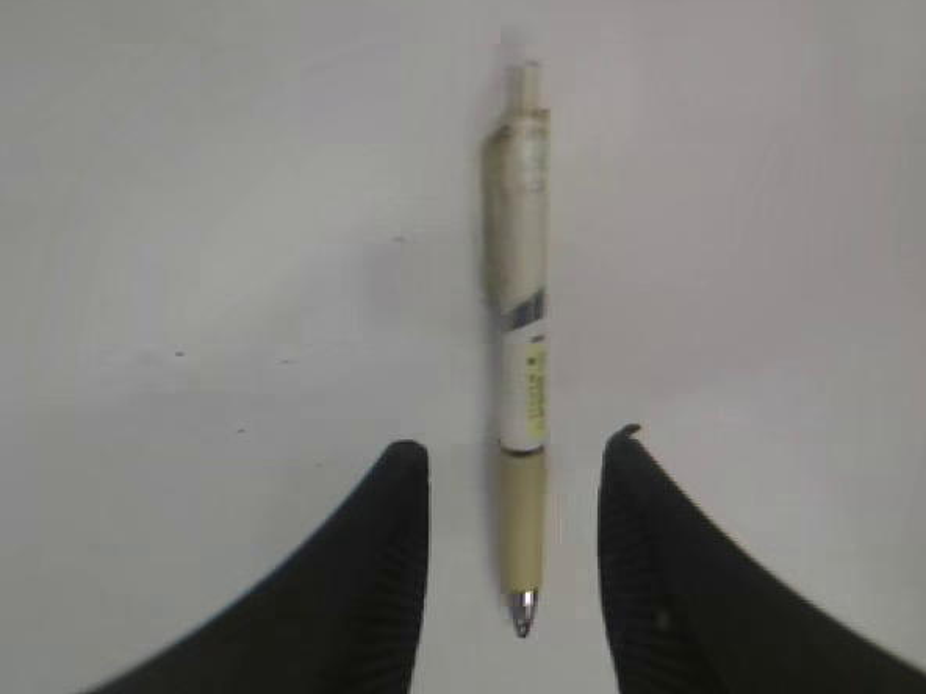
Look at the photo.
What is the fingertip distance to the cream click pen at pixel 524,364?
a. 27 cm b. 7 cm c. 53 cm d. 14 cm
b
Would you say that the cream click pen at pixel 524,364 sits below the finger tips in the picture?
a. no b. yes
a
